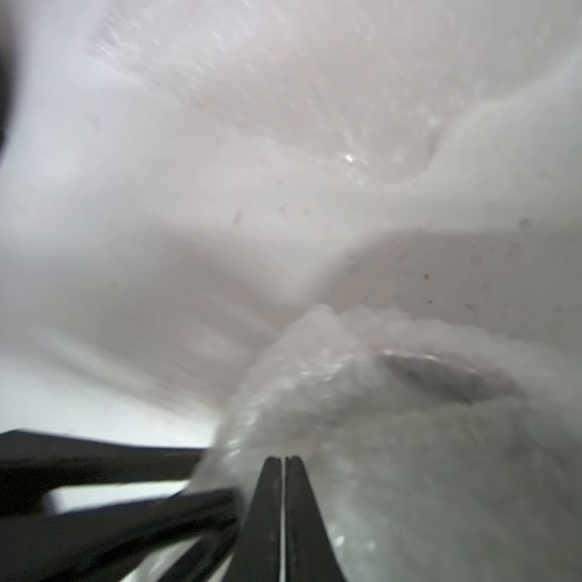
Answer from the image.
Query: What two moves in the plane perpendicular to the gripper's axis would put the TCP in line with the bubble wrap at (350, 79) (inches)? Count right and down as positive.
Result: [1.3, -4.0]
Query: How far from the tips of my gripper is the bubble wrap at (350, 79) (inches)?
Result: 6.5
